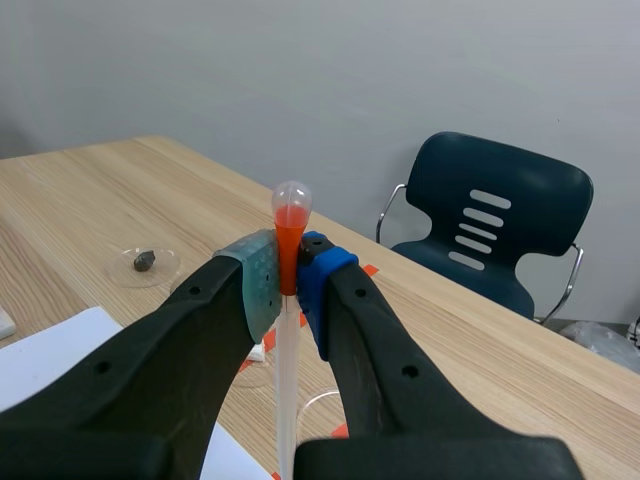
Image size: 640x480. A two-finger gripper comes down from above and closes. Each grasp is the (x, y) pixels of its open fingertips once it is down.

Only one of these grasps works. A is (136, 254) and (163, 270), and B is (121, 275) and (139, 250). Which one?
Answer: A

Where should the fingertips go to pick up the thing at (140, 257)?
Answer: [[118, 270], [169, 256]]

